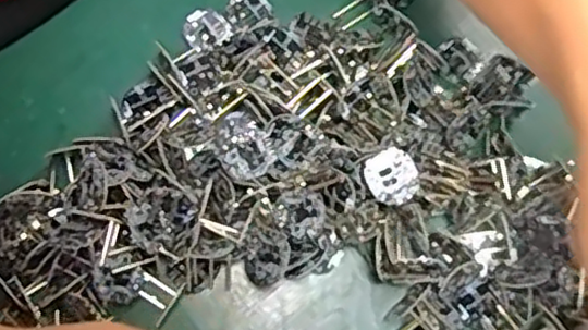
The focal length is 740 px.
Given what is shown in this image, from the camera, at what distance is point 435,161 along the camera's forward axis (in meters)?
0.345

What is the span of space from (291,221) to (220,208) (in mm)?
33

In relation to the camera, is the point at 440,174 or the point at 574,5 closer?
the point at 574,5

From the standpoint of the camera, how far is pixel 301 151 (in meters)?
0.328

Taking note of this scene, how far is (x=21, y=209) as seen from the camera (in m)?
0.332

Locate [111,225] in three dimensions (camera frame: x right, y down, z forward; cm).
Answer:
(-7.8, 2.6, 31.3)

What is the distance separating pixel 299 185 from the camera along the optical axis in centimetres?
33.0

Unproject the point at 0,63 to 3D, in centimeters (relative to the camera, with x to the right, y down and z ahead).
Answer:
(-14.7, -5.1, 36.0)

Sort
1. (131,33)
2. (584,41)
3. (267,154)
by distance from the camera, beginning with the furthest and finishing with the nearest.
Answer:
(131,33)
(267,154)
(584,41)

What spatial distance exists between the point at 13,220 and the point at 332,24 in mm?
180

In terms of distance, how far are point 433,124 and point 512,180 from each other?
4.4cm

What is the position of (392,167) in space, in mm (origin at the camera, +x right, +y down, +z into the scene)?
(44, 1, 338)

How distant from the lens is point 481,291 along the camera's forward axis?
338 millimetres

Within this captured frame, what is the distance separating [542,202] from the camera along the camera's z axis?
13.47 inches

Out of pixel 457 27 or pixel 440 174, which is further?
pixel 457 27

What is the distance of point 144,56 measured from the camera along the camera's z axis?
35.9 centimetres

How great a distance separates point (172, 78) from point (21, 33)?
89mm

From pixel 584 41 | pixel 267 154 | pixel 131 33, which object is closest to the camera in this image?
pixel 584 41

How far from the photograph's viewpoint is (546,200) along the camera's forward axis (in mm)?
341

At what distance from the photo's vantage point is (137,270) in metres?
0.321

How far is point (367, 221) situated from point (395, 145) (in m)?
0.037

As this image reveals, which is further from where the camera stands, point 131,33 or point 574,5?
point 131,33

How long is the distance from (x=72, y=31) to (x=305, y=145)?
13.6 centimetres
